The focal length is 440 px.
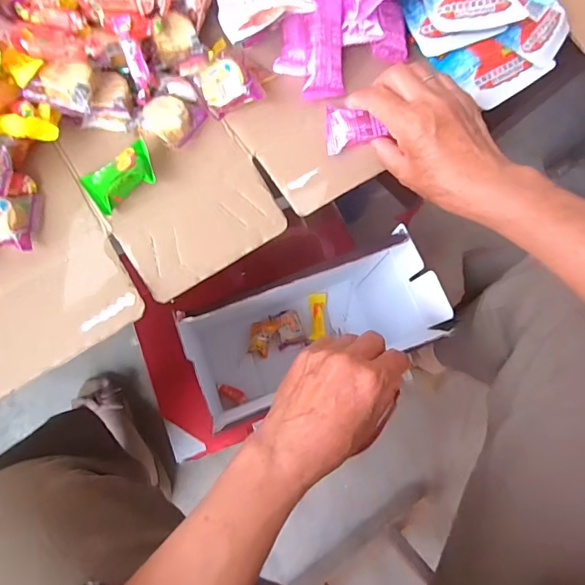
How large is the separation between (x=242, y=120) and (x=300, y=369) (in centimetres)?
22.8

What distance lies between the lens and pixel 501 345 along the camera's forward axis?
0.481m

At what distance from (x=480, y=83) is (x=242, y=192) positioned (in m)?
0.251

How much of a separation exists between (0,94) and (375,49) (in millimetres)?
329

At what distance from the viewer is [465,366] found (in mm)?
588

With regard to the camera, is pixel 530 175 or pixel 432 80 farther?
pixel 432 80

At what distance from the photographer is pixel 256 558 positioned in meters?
0.279

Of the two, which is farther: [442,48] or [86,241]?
[442,48]

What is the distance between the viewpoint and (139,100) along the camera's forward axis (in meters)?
0.370

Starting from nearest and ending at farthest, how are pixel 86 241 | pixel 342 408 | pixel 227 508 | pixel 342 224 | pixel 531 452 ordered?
1. pixel 227 508
2. pixel 342 408
3. pixel 86 241
4. pixel 531 452
5. pixel 342 224

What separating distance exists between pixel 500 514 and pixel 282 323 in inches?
14.18

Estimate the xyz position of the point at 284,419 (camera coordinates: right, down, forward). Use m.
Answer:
(-0.007, 0.092, 0.327)

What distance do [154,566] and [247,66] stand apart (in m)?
0.390

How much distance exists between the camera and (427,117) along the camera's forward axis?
0.329 meters

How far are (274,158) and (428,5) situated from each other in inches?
8.56

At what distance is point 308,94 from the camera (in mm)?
400

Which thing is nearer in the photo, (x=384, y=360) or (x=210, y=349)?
(x=384, y=360)

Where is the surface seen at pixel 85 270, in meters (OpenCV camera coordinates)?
(-0.167, -0.018, 0.347)

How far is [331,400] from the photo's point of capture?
32.0cm

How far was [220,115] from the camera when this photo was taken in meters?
0.386

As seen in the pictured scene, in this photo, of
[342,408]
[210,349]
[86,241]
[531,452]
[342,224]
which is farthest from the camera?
[342,224]

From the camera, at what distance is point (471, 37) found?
426 mm

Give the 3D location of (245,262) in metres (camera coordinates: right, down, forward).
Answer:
(-0.077, -0.050, 0.707)
